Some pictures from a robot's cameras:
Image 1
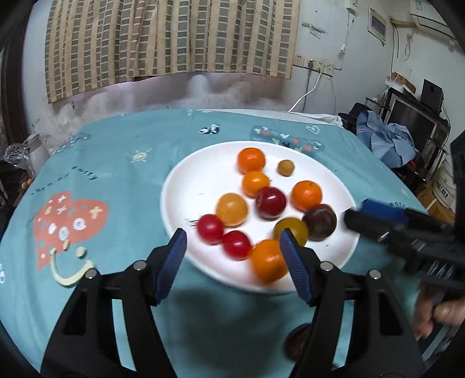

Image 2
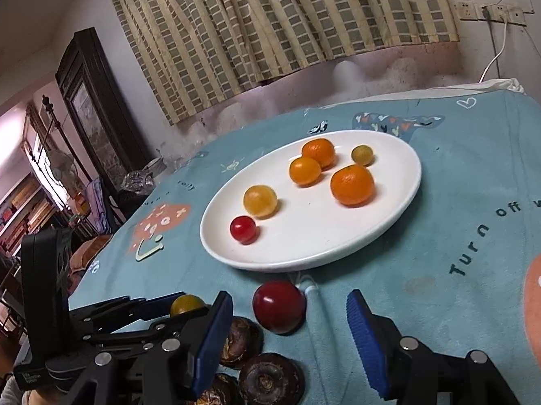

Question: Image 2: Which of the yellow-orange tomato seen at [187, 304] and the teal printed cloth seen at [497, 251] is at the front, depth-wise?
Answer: the teal printed cloth

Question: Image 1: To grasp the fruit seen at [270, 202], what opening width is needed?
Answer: approx. 3.8 cm

